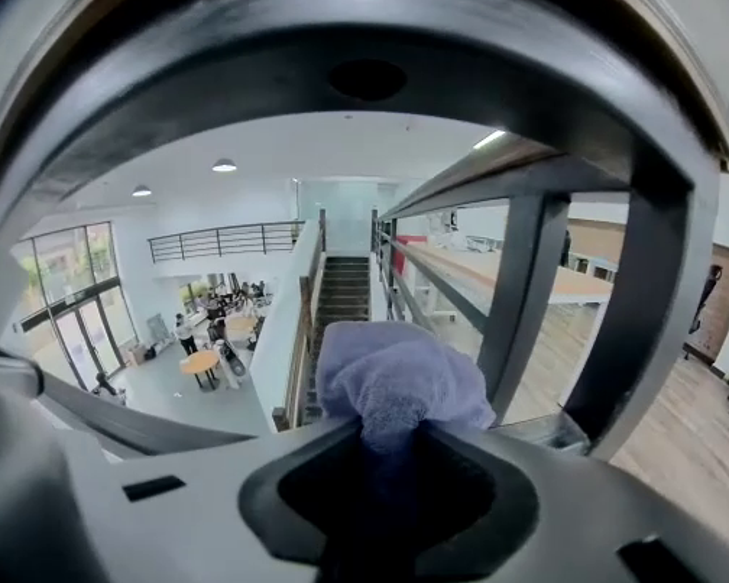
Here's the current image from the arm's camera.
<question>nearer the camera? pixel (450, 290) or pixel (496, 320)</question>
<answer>Pixel (496, 320)</answer>
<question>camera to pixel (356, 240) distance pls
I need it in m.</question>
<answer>7.50m</answer>
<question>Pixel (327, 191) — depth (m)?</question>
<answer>7.25m</answer>
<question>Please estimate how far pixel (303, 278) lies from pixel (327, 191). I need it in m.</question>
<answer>4.31m</answer>
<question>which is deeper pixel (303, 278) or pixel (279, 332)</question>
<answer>Pixel (303, 278)</answer>
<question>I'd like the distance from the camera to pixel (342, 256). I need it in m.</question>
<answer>6.17m</answer>
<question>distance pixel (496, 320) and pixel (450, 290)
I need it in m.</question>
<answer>0.15m</answer>
